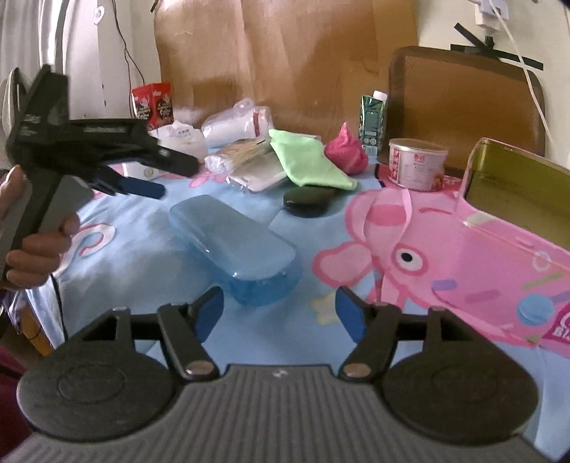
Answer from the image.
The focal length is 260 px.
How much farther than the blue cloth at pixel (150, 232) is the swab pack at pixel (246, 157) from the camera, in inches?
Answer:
2.6 inches
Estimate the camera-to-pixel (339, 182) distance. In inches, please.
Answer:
12.2 inches
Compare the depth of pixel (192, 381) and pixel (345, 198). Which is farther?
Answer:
Pixel (345, 198)
